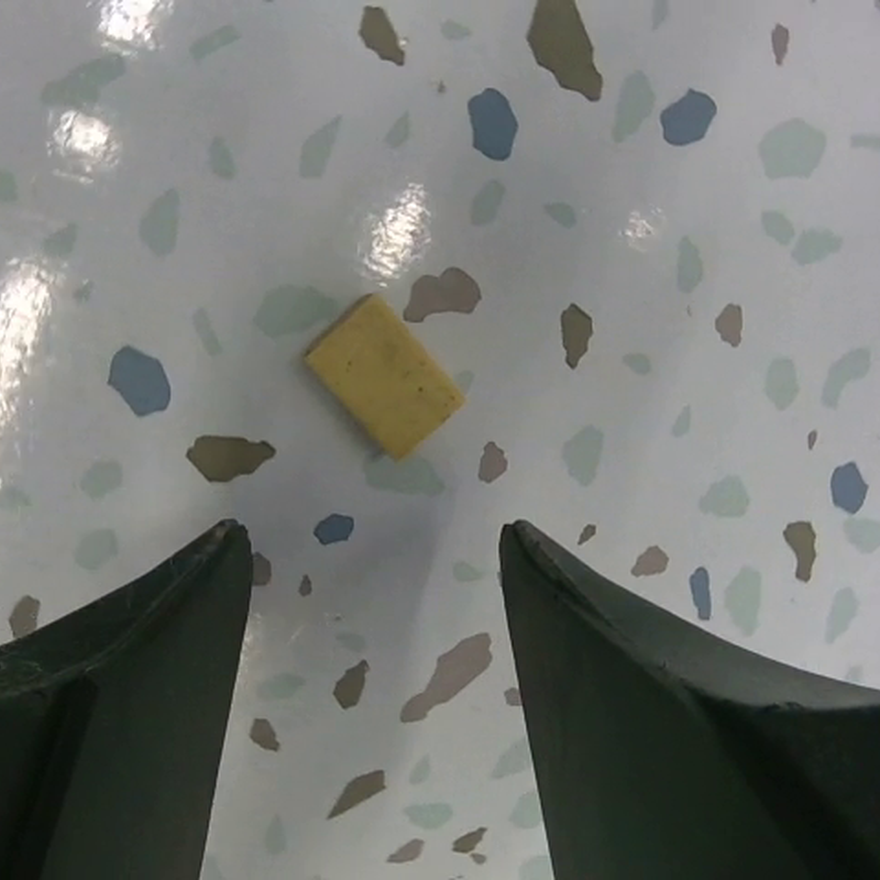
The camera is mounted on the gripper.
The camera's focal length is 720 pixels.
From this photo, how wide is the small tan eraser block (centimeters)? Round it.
About 2 cm
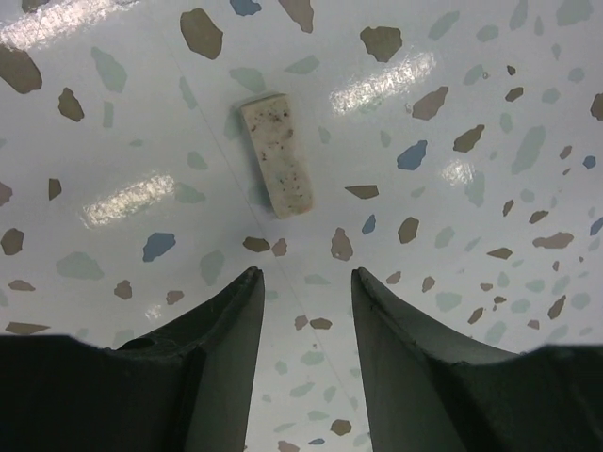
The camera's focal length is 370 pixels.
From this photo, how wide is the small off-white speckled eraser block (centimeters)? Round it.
About 2 cm
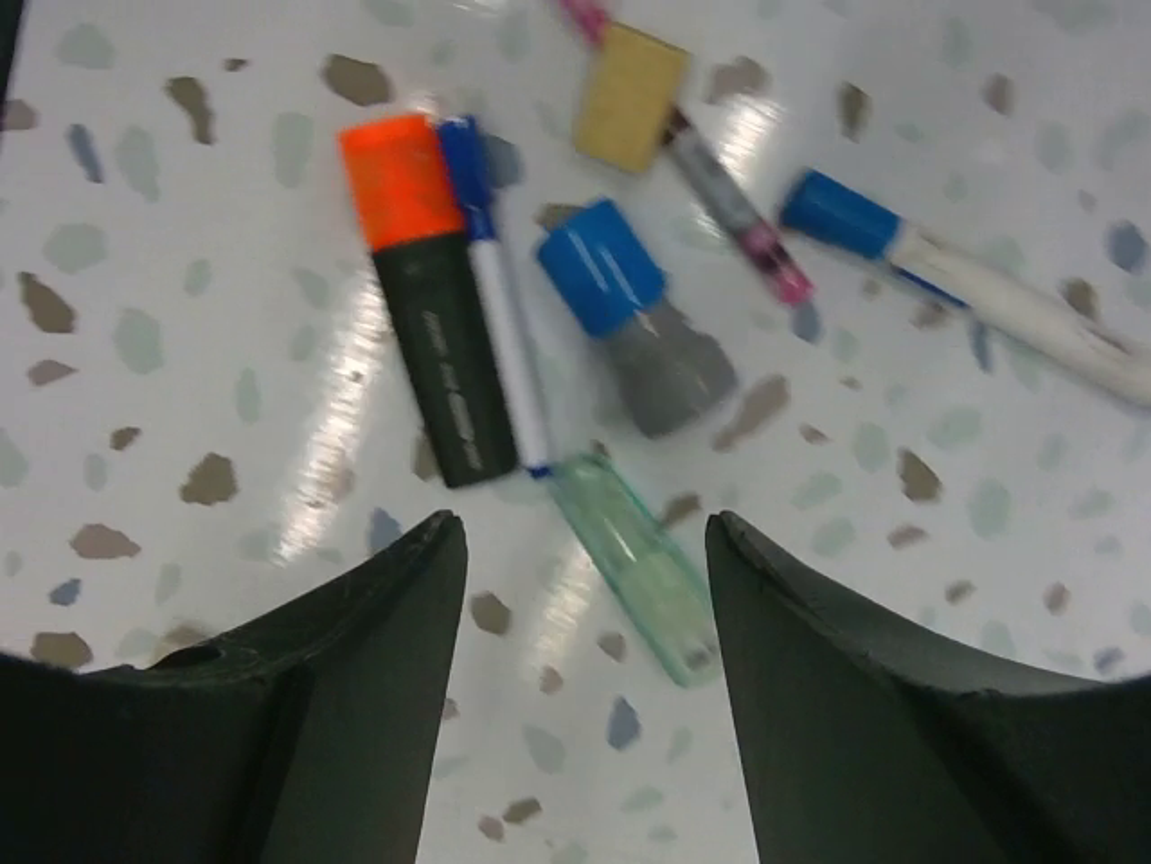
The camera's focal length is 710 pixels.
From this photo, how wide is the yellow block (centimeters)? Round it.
About 2 cm
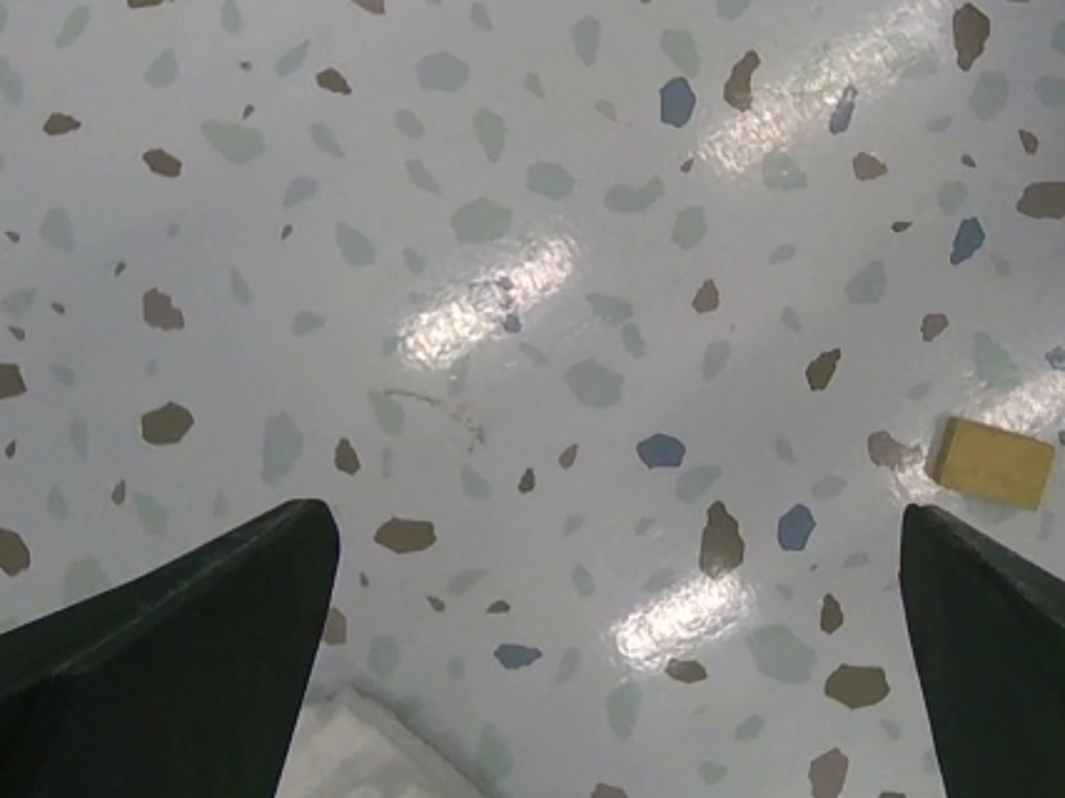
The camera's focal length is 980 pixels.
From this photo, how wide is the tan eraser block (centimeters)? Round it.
About 2 cm
